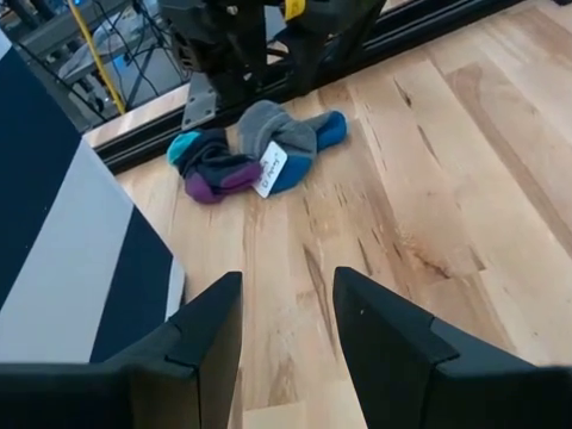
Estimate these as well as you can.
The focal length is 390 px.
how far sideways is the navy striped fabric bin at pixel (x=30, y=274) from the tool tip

Just about 125mm left.

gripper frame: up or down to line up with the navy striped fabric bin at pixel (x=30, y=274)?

It's down in the gripper's frame.

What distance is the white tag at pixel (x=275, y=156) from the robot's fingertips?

Looks like 281mm.

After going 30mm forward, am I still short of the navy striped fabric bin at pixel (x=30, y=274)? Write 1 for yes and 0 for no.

1

